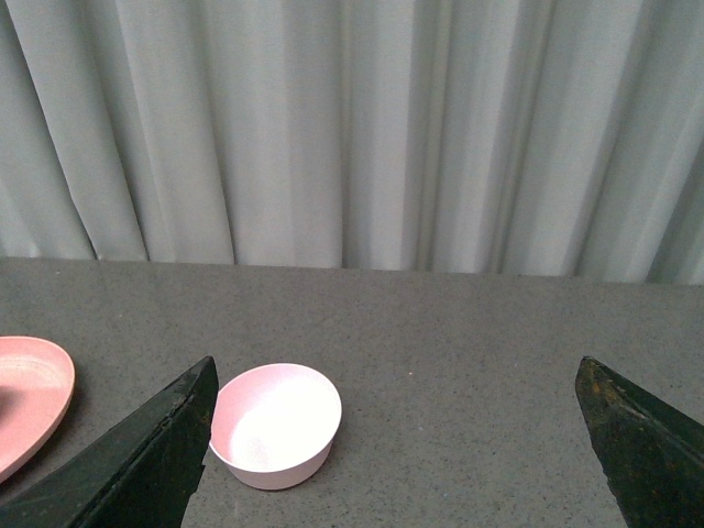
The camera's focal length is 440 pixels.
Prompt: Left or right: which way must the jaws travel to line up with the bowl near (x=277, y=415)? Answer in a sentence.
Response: The bowl near (x=277, y=415) is positioned to the gripper's left.

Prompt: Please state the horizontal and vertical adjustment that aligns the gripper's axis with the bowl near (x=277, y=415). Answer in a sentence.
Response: Aligning the claw with the bowl near (x=277, y=415) in gripper coordinates takes 85 mm left and 282 mm down.

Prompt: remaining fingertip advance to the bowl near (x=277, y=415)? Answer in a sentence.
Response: Counting only the direction the gripper points, the bowl near (x=277, y=415) is ahead of the jaw tips by 235 mm.

